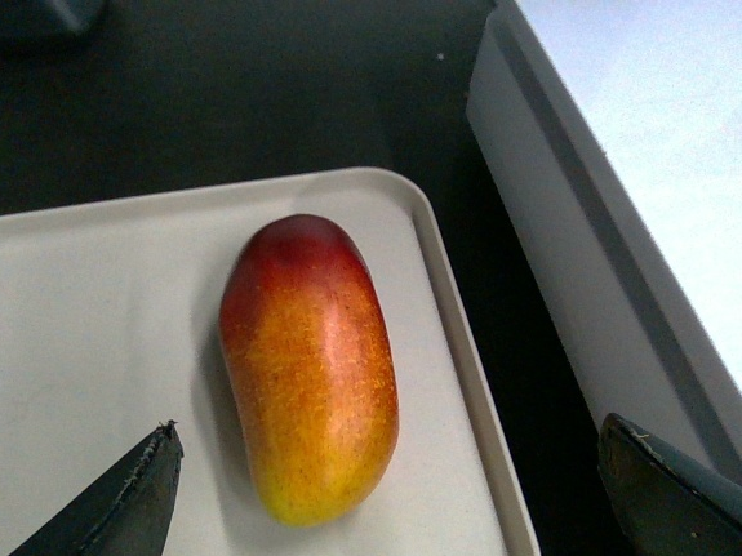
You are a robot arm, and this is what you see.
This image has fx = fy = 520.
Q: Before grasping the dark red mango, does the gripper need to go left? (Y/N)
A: Y
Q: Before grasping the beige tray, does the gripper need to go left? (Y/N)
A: Y
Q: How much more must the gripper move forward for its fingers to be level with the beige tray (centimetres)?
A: Approx. 12 centimetres
